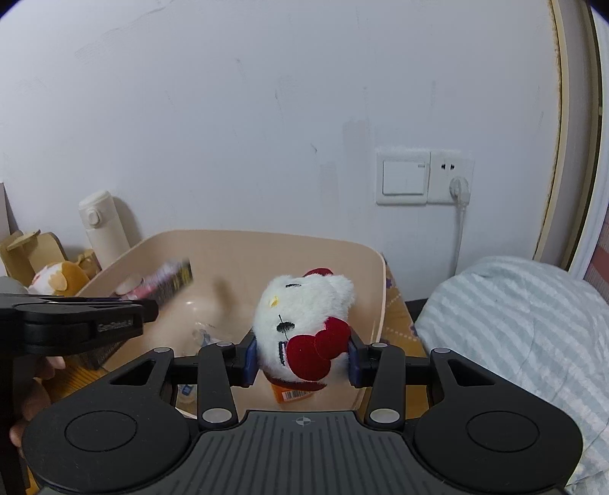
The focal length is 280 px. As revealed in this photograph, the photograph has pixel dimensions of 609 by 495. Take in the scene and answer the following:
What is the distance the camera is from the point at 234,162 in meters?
0.396

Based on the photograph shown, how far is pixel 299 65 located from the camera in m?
0.319

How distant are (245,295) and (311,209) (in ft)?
0.562

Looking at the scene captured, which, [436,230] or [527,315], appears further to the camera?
[436,230]

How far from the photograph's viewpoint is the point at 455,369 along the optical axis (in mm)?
79

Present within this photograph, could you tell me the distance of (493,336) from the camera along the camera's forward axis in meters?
0.279

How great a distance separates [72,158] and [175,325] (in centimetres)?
36.8

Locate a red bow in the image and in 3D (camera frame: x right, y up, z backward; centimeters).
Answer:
[332,339], at (1.2, -2.9, -11.3)

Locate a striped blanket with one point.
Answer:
(513, 324)

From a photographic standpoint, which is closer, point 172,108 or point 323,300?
point 323,300

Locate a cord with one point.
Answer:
(456, 190)

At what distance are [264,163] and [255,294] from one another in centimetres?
19.1

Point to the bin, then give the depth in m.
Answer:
[304,243], 0.295 m

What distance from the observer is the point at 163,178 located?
0.402 metres

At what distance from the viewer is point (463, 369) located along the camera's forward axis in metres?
0.077

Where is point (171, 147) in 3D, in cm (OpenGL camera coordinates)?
(-20.1, 18.4, -37.5)

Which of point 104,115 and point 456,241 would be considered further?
point 456,241

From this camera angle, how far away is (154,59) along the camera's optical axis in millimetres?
293

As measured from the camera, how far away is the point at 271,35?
0.292 m

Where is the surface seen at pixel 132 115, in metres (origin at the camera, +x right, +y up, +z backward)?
(-0.267, 0.238, -0.339)

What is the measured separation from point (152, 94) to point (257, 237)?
0.286 meters
